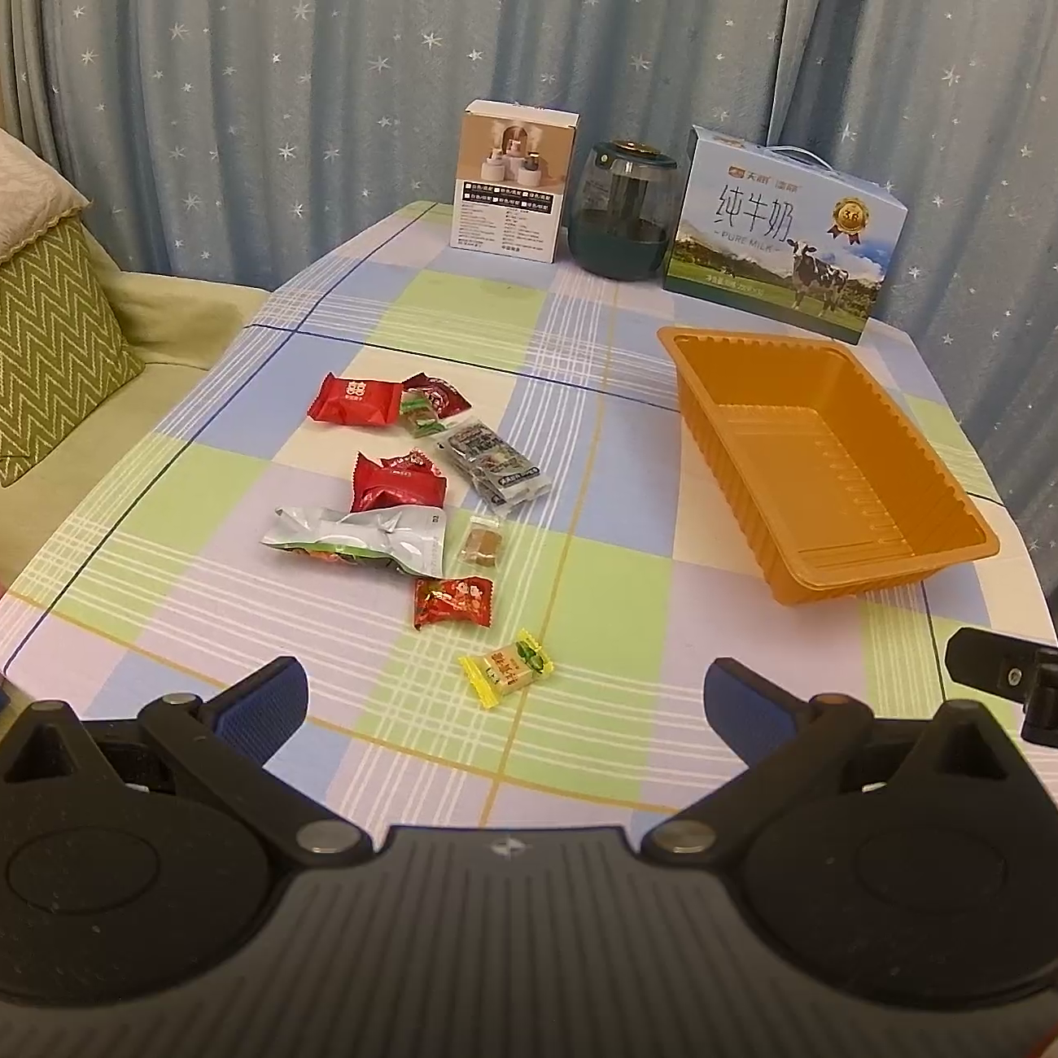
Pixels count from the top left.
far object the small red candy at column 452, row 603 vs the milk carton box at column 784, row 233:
The milk carton box.
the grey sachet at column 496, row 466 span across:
41 millimetres.
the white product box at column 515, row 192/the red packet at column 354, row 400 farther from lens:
The white product box.
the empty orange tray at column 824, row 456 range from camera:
496 millimetres.
